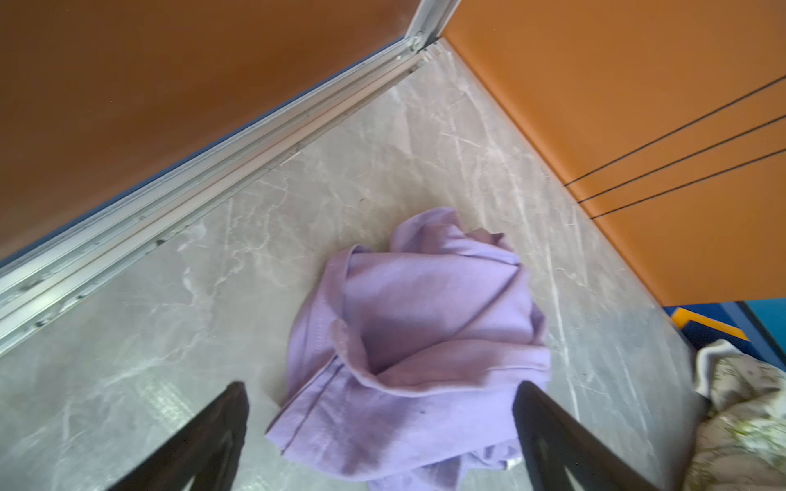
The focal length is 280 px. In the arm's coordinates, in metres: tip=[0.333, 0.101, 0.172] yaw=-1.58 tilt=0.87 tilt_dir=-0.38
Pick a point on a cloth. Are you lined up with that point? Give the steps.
Cloth: at (418, 329)
Where the gripper would land if lowered straight down: (308, 366)
Offset right in the picture ~ 0.082 m
Offset up in the picture ~ 0.027 m
Picture right, in the arm's axes = (cos(yaw), sin(yaw)) = (cos(-1.58), sin(-1.58)) = (-0.009, -1.000)
Picture up, in the arm's axes = (-sin(yaw), cos(yaw)) = (1.000, -0.009)
Move = offset right * picture right + offset up * picture up = 0.082 * (-0.009, -1.000) + 0.027 * (1.000, -0.009) = (0.026, -0.082) m
Target = tip + move = (0.333, 0.101) + (0.026, -0.082) = (0.359, 0.019) m
Length of the move = sqrt(0.026**2 + (-0.082)**2) = 0.086 m
Lined up (within 0.02 m)? 0.086 >= 0.02, so no
